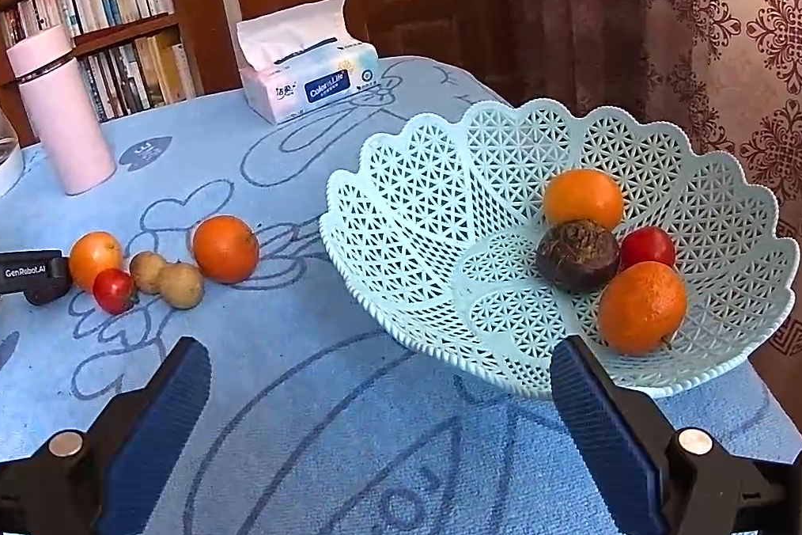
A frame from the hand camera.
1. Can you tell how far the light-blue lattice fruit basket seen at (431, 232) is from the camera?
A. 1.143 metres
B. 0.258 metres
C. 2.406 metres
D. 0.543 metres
B
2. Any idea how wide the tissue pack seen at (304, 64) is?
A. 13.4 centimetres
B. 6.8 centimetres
A
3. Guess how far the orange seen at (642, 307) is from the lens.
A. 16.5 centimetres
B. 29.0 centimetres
A
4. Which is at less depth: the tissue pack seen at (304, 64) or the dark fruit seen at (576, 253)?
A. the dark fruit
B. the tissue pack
A
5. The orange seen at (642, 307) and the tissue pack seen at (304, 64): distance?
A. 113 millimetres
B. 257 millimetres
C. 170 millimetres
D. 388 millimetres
D
